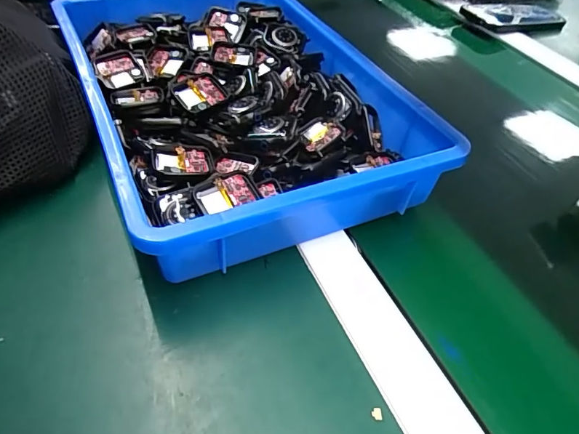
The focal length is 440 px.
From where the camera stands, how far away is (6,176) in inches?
12.60

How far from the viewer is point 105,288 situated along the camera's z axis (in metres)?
0.293

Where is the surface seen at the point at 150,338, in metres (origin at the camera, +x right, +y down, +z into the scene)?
(-0.087, 0.077, 0.271)

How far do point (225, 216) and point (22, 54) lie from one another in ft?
0.710

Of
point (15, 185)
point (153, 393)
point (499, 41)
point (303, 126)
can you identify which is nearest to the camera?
point (153, 393)

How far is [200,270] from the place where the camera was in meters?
0.299

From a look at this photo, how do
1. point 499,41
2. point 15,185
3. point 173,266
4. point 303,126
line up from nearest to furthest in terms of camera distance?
point 173,266 < point 15,185 < point 303,126 < point 499,41

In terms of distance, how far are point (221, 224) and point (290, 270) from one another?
0.258 ft

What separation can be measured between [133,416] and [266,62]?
33.9 centimetres

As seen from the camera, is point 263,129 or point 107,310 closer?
point 107,310

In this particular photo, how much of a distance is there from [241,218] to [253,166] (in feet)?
0.258

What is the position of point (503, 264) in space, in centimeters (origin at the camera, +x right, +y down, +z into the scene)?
(47.9, 10.9, 97.9)

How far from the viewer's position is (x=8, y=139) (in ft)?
1.050

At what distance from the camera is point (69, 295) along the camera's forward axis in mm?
287

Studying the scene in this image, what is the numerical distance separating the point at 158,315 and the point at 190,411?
68mm

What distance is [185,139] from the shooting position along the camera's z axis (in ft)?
1.126

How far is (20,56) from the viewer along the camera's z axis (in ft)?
1.084

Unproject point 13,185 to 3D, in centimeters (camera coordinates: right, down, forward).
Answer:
(-20.6, -2.3, 32.4)

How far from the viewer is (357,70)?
428mm

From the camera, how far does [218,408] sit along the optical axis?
24.1 centimetres

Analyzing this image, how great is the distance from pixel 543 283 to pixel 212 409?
0.951m

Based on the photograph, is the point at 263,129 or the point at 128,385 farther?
the point at 263,129

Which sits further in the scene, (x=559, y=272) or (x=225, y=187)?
(x=559, y=272)
